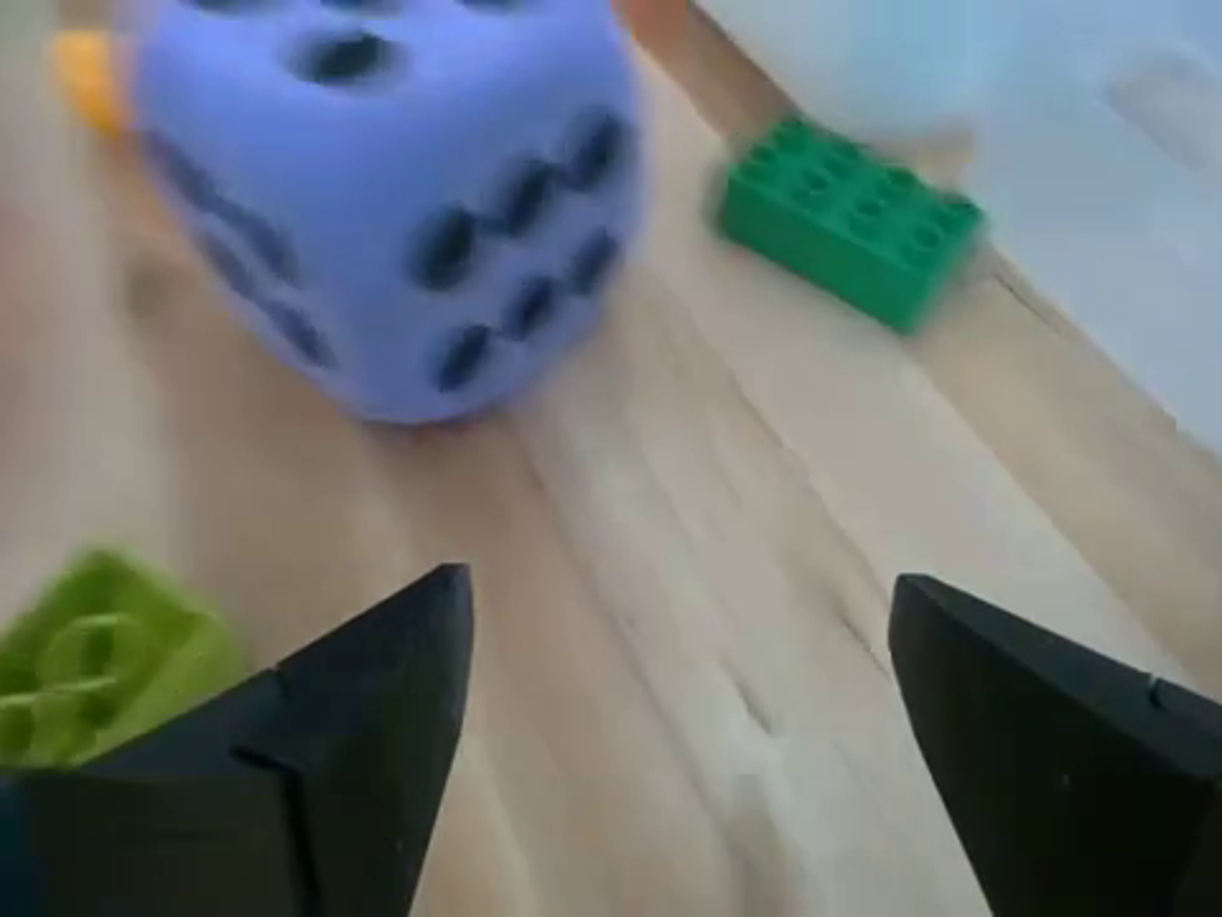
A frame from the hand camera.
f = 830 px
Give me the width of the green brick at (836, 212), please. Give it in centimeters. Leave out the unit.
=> 3.5
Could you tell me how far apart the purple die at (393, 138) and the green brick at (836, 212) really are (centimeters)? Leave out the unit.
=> 12.0
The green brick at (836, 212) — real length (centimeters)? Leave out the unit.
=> 6.0
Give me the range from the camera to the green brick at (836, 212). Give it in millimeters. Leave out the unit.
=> 208
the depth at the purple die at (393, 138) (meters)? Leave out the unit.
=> 0.130
